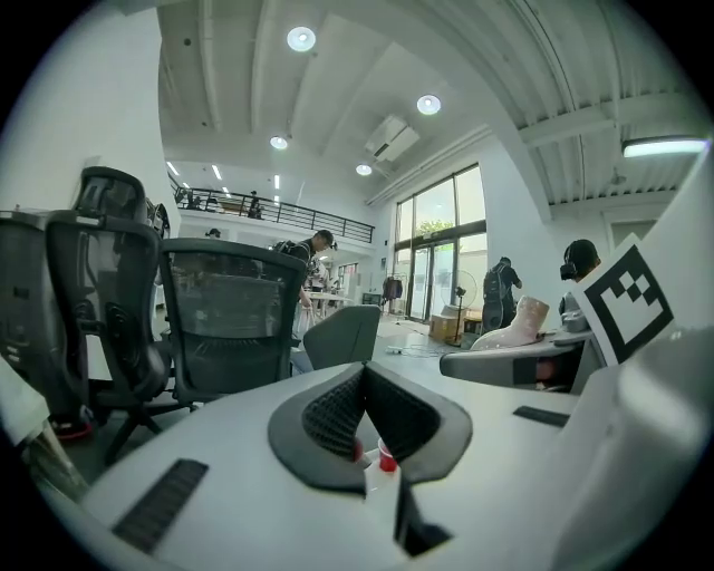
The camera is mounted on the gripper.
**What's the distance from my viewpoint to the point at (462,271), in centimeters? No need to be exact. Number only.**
362

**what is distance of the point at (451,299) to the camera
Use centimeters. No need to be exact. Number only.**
386

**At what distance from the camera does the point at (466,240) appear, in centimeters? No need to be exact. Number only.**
369

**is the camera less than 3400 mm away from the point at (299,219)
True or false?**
False.

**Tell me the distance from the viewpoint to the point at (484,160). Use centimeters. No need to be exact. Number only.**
285

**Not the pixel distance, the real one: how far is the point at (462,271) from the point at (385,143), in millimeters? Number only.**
3692

